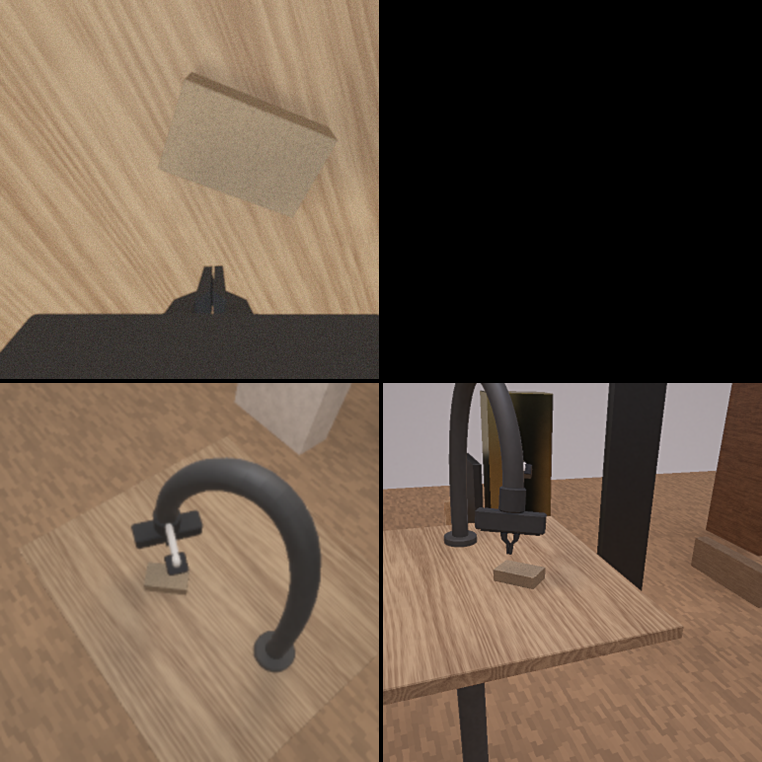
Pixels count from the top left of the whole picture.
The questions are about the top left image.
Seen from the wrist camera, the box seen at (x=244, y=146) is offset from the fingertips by 1.8 cm right.
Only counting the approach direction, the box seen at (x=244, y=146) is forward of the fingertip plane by 4.7 cm.
